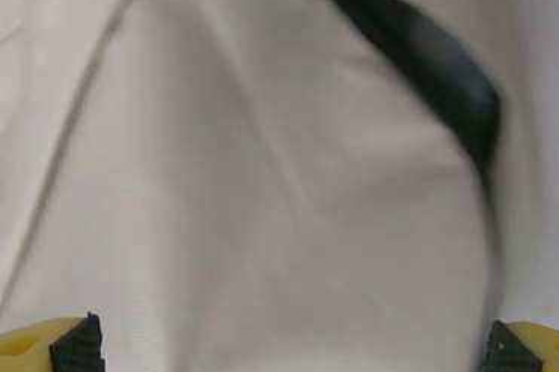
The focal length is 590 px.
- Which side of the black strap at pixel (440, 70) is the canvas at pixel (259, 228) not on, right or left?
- right
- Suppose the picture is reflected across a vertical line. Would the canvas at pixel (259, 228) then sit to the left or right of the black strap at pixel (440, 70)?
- right
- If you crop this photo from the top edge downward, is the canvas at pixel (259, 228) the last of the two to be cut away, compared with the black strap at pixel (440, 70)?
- yes
